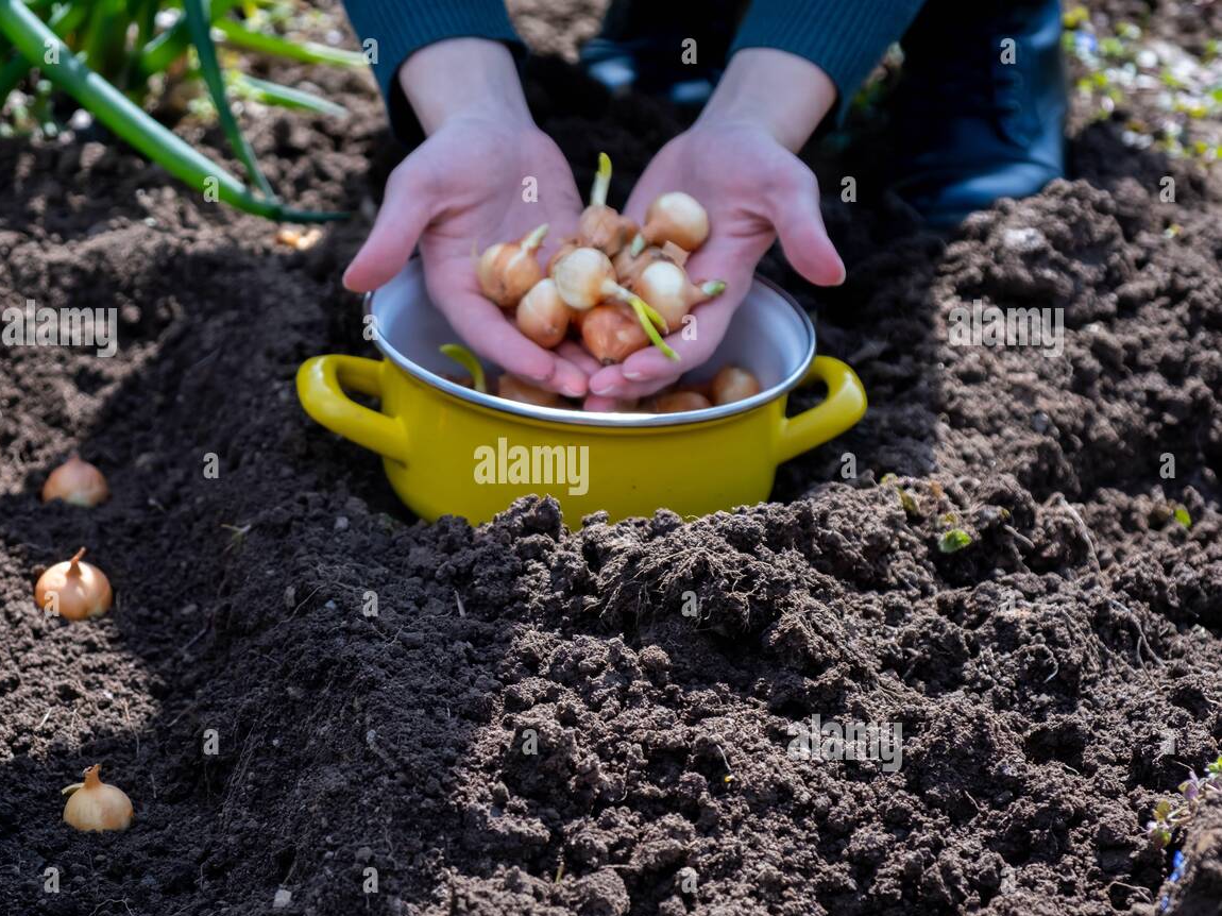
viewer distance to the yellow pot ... 41 inches
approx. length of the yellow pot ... 10 inches
